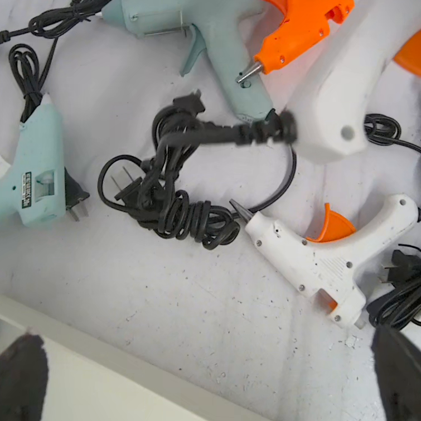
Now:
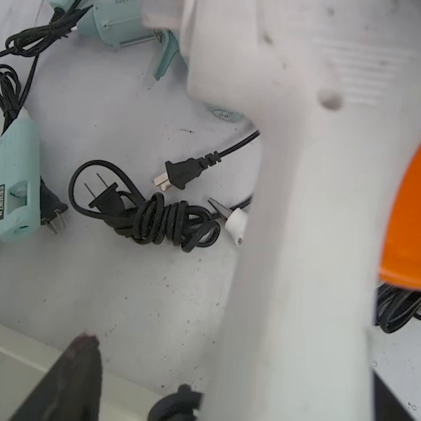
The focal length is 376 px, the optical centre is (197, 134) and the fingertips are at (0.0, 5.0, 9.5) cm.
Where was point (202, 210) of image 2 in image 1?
[223, 210]
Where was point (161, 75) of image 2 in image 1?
[187, 72]
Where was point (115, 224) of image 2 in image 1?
[139, 217]
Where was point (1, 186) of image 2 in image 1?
[27, 173]
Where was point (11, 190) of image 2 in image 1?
[38, 179]
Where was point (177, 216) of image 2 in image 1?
[201, 215]
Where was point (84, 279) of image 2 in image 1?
[106, 267]
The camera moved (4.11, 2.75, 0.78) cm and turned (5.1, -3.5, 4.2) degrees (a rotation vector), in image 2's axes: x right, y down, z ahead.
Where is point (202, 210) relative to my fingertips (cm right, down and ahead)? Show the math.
Match in image 1: (223, 210)
Lens distortion: small
Corrected for the turn = (223, 210) rotated by (-5.1, 3.5, -4.2) degrees = (254, 243)
Parallax in x = 254 - 202 = 52 px
Pixels from centre = 254 - 197 = 57 px
Depth = (focal length * move right - pixels from centre * move ahead) / parallax = (376 * 4.11 - 57 * 0.78) / 52 = (1545.36 - 44.46) / 52 = 1500.9 / 52 = 28.9 cm
Right of the camera ≈ 0.4 cm
Down from the camera ≈ 5.5 cm
Offset = (right, down, depth) - fingertips = (0.4, 5.5, 28.9) - (0.0, 5.0, 9.5) = (0.4, 0.5, 19.4) cm
Between the fingers? no
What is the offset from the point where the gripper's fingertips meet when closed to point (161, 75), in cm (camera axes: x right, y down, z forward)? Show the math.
Match in image 1: (187, 72)
Lens distortion: small
Corrected for the turn = (187, 72) rotated by (-5.1, 3.5, -4.2) degrees = (207, 106)
Parallax in x = 207 - 161 = 46 px
Pixels from centre = 207 - 197 = 10 px
Depth = (focal length * move right - pixels from centre * move ahead) / parallax = (376 * 4.11 - 10 * 0.78) / 46 = (1545.36 - 7.8) / 46 = 1537.56 / 46 = 33.4 cm
Right of the camera ≈ -3.2 cm
Down from the camera ≈ -4.9 cm
Offset = (right, down, depth) - fingertips = (-3.2, -4.9, 33.4) - (0.0, 5.0, 9.5) = (-3.2, -9.9, 23.9) cm
Between the fingers? no
